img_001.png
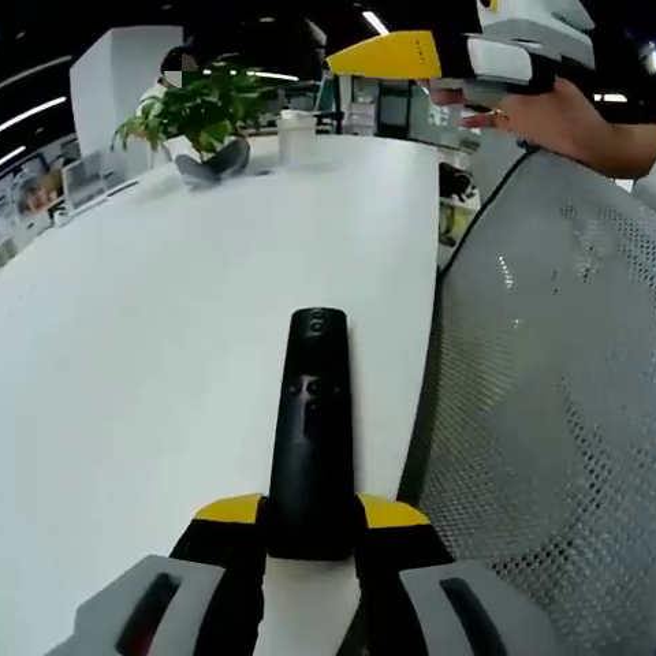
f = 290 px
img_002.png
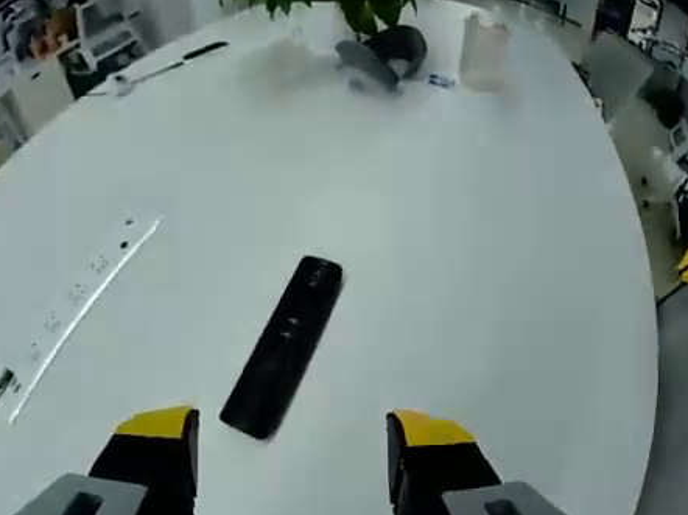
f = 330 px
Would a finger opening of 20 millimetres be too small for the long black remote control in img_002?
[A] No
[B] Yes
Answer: B
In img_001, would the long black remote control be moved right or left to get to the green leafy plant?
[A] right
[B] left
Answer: B
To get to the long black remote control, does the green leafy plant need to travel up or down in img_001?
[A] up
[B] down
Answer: B
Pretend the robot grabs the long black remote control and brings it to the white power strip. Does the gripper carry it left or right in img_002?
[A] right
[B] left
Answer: B
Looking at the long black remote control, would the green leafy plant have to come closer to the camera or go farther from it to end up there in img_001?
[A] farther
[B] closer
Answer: B
